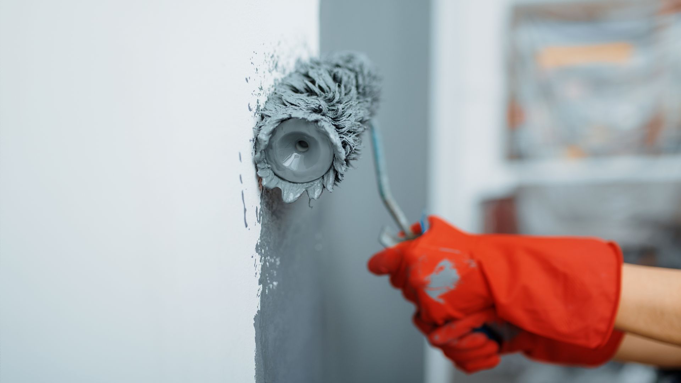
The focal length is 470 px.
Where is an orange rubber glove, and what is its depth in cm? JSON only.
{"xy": [509, 280], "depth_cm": 48.8}
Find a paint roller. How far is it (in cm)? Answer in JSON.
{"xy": [325, 133], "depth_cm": 34.6}
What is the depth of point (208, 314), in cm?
32.0
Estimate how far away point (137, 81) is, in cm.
28.4
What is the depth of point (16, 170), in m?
0.28
